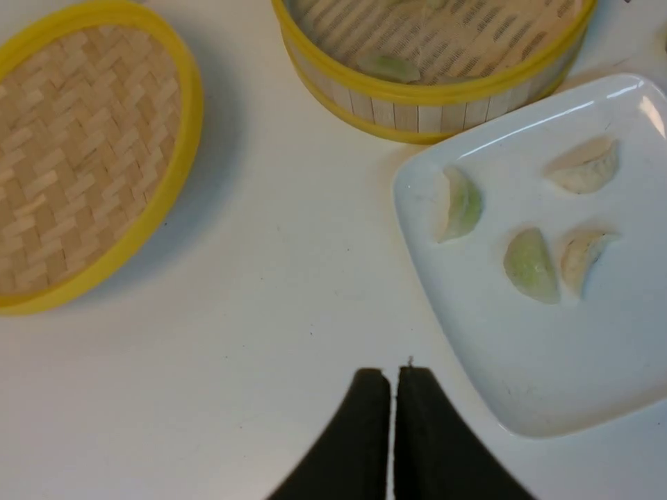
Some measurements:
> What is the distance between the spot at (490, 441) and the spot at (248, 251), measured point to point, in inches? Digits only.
9.0
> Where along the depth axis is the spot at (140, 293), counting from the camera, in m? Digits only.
0.497
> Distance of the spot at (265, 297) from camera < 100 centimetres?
Yes
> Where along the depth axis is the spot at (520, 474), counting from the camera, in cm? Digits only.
41.7
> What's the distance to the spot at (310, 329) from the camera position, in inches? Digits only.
18.5
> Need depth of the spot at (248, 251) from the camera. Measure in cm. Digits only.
49.6
